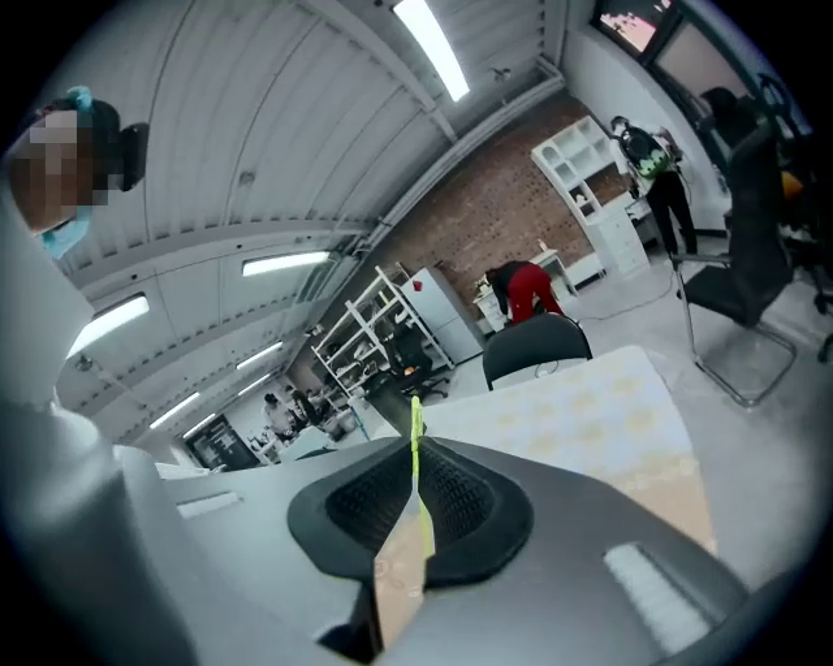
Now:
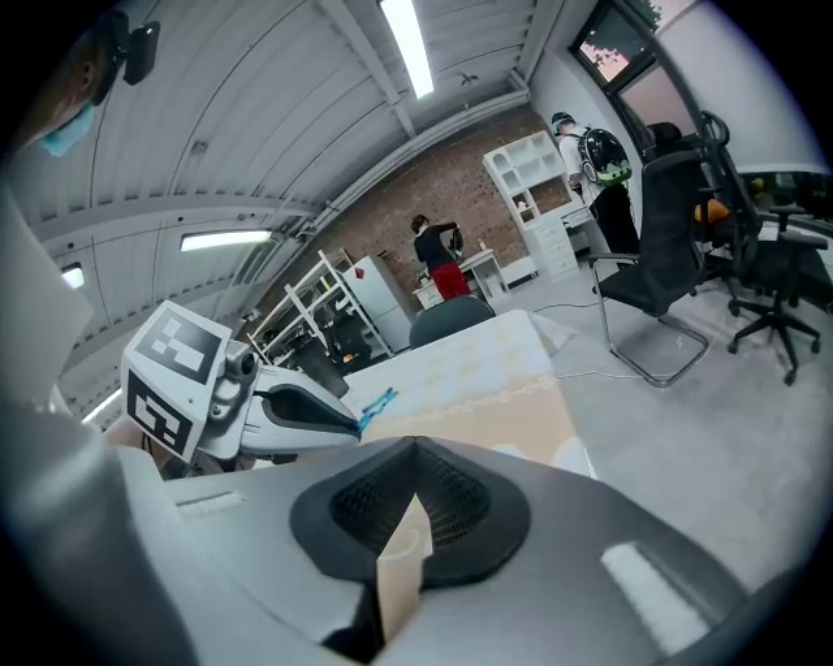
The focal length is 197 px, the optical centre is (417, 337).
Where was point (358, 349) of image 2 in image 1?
[419, 361]
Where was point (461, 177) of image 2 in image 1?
[511, 176]
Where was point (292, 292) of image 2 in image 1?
[352, 307]
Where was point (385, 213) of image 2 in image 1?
[438, 223]
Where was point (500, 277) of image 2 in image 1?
[566, 279]
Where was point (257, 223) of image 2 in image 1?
[314, 244]
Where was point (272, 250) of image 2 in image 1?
[331, 269]
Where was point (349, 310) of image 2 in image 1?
[408, 322]
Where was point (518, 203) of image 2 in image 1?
[576, 197]
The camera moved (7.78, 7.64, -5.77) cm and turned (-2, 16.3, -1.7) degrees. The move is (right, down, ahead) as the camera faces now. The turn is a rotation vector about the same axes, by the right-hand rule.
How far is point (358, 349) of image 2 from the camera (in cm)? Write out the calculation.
Same point in image 1: (419, 361)
Lens distortion: small
Corrected for the turn = (419, 361) rotated by (2, -16.3, 1.7) degrees = (361, 354)
Shift in y = 354 - 349 = 5 px, too small to triangulate
Depth ≈ 267.5 cm
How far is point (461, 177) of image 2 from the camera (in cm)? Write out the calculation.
Same point in image 1: (511, 176)
Lens distortion: too large to triangulate
Depth ≈ 233.8 cm
